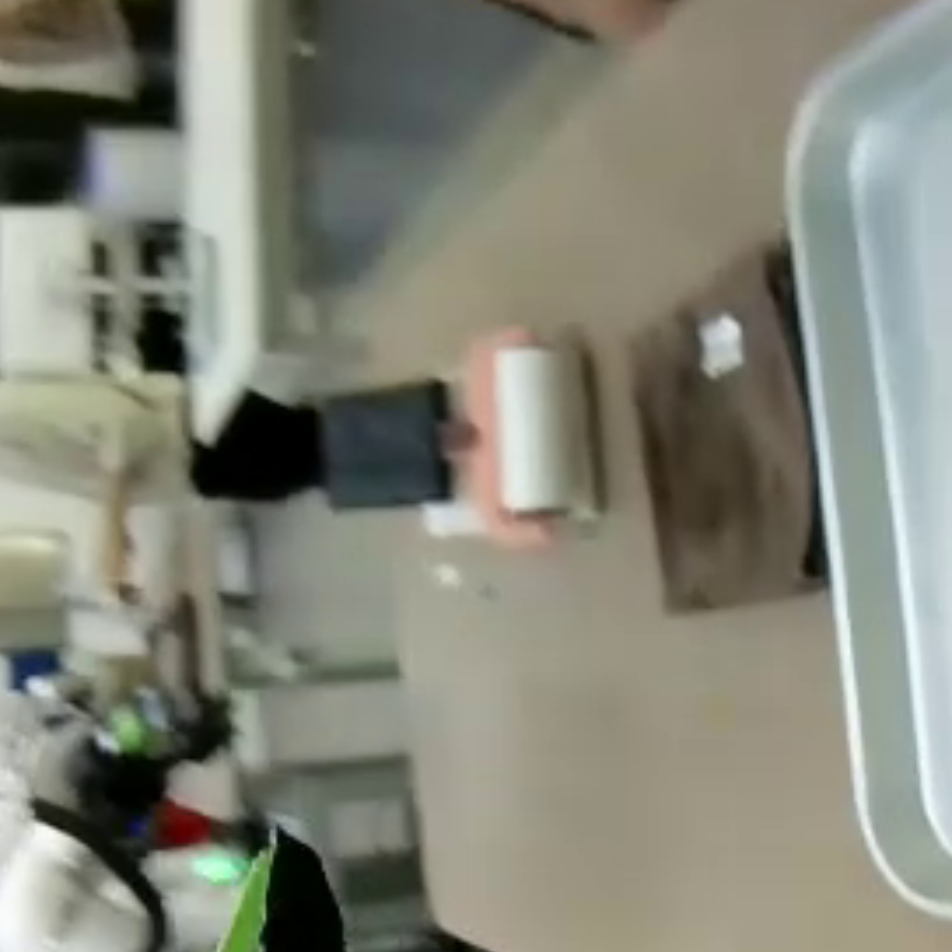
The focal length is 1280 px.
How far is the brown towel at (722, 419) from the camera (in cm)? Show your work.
Actual size ~ 16.5 cm
Edge pixels: (707, 289), (745, 601)
Apparent size = sqrt((745 - 707)**2 + (601 - 289)**2) = 314 px
Depth = focal length * actual size / apparent size = 1280 * 16.5 / 314 = 67.3 cm
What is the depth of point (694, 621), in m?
0.710
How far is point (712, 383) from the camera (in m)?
0.667
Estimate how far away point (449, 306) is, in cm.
105.2
